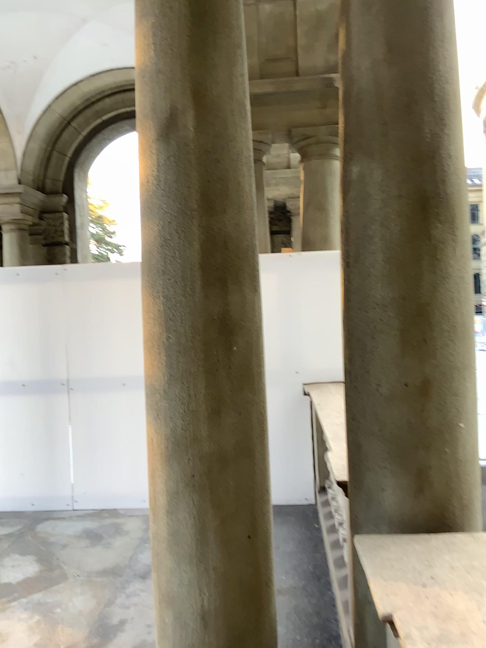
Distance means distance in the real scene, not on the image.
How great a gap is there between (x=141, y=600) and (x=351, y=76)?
295 cm

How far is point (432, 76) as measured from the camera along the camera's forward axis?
1581 millimetres

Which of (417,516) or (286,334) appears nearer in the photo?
(417,516)

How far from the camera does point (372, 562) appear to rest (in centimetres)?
138

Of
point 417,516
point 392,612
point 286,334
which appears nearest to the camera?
point 392,612

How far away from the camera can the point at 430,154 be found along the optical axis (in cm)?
157

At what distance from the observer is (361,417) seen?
169cm

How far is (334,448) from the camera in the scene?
296 centimetres

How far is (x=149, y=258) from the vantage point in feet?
5.58

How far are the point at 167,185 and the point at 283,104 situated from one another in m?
3.29

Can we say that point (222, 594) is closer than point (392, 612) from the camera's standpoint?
No

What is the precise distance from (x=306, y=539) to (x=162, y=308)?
2740 millimetres

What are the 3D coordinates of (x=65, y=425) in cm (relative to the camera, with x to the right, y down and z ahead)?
(-151, 93, 461)

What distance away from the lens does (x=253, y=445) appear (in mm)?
1690

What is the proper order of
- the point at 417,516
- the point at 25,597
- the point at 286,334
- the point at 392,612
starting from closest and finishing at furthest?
the point at 392,612
the point at 417,516
the point at 25,597
the point at 286,334

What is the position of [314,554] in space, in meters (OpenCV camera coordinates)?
(0.47, 1.56, 3.53)

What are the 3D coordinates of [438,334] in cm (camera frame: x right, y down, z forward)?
(58, 5, 158)

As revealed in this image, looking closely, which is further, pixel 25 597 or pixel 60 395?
pixel 60 395

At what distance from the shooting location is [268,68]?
4.57 metres

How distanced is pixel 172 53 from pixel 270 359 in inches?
123

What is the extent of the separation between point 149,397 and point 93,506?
3291 mm

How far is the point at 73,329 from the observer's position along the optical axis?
15.1ft

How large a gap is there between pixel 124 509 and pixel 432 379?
3.57 m
